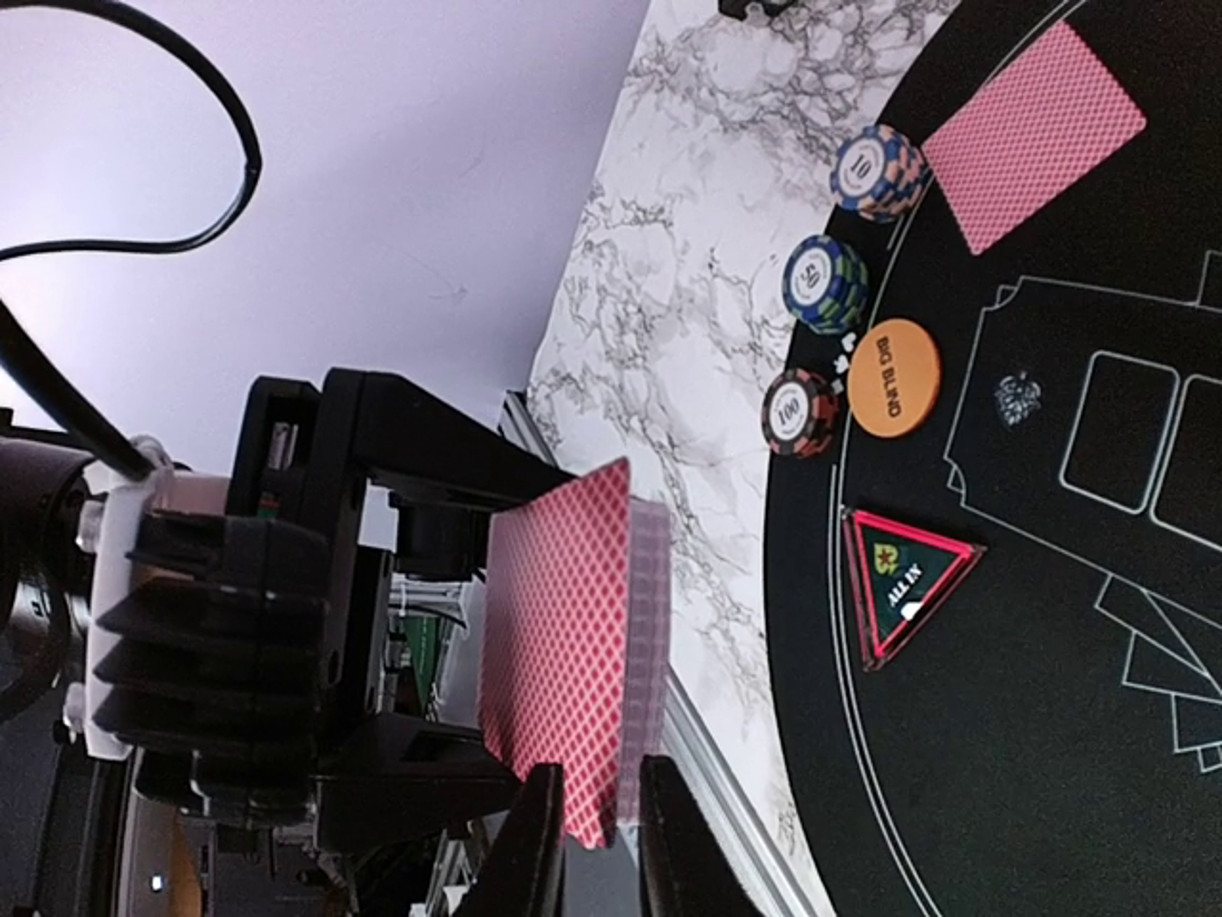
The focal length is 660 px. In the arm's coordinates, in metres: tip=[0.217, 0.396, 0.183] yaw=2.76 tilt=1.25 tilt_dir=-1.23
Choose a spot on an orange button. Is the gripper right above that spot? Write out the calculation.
Orange button: pixel (898, 367)
Where the gripper would land: (632, 784)
Gap right in the picture ≈ -0.050 m (measured parallel to the ground, though from here the point appears right of the landing spot)
Gap up in the picture ≈ 0.131 m
Picture right, in the arm's axes = (cos(yaw), sin(yaw)) = (cos(2.76), sin(2.76)) = (-0.928, 0.372)
Picture up, in the arm's axes = (-sin(yaw), cos(yaw)) = (-0.372, -0.928)
Move = gap right × picture right + gap up × picture up = -0.050 × (-0.928, 0.372) + 0.131 × (-0.372, -0.928) = (-0.002, -0.140) m
New position = tip + move = (0.217, 0.396) + (-0.002, -0.140) = (0.215, 0.256) m
Length of the move = √((-0.002)² + (-0.140)²) = 0.140 m
Lined up (within 0.02 m)? 0.140 ≥ 0.02, so no
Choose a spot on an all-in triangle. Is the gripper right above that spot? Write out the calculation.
All-in triangle: pixel (905, 568)
Where the gripper would land: (632, 784)
Gap right in the picture ≈ -0.061 m (measured parallel to the ground, though from here the point appears right of the landing spot)
Gap up in the picture ≈ 0.051 m
Picture right, in the arm's axes = (cos(yaw), sin(yaw)) = (cos(2.76), sin(2.76)) = (-0.928, 0.372)
Picture up, in the arm's axes = (-sin(yaw), cos(yaw)) = (-0.372, -0.928)
Move = gap right × picture right + gap up × picture up = -0.061 × (-0.928, 0.372) + 0.051 × (-0.372, -0.928) = (0.038, -0.070) m
New position = tip + move = (0.217, 0.396) + (0.038, -0.070) = (0.255, 0.326) m
Length of the move = √(0.038² + (-0.070)²) = 0.080 m
Lined up (within 0.02 m)? 0.080 ≥ 0.02, so no
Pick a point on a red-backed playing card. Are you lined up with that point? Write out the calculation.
Red-backed playing card: pixel (1054, 115)
Where the gripper would land: (632, 784)
Gap right in the picture ≈ 0.054 m
Gap up in the picture ≈ 0.192 m
Picture right, in the arm's axes = (cos(yaw), sin(yaw)) = (cos(2.76), sin(2.76)) = (-0.928, 0.372)
Picture up, in the arm's axes = (-sin(yaw), cos(yaw)) = (-0.372, -0.928)
Move = gap right × picture right + gap up × picture up = 0.054 × (-0.928, 0.372) + 0.192 × (-0.372, -0.928) = (-0.122, -0.158) m
New position = tip + move = (0.217, 0.396) + (-0.122, -0.158) = (0.095, 0.238) m
Length of the move = √((-0.122)² + (-0.158)²) = 0.200 m
Lined up (within 0.02 m)? 0.200 ≥ 0.02, so no
